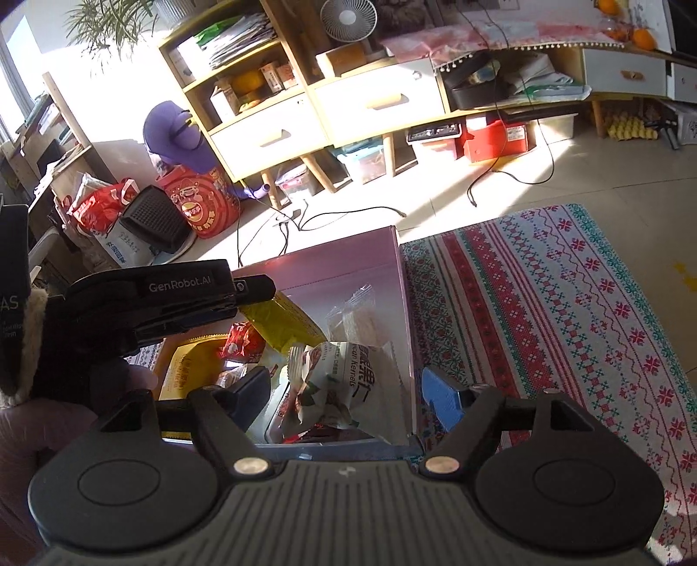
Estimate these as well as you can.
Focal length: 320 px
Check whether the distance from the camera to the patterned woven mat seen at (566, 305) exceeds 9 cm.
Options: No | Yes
Yes

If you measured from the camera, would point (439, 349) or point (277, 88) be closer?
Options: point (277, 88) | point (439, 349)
point (439, 349)

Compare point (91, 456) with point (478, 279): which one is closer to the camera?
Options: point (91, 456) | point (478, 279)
point (91, 456)

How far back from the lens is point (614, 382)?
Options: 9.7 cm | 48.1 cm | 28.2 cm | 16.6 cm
16.6 cm

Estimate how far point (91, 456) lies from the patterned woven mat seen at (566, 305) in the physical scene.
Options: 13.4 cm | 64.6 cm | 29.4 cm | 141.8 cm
29.4 cm

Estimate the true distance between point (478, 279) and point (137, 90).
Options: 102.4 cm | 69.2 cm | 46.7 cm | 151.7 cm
151.7 cm

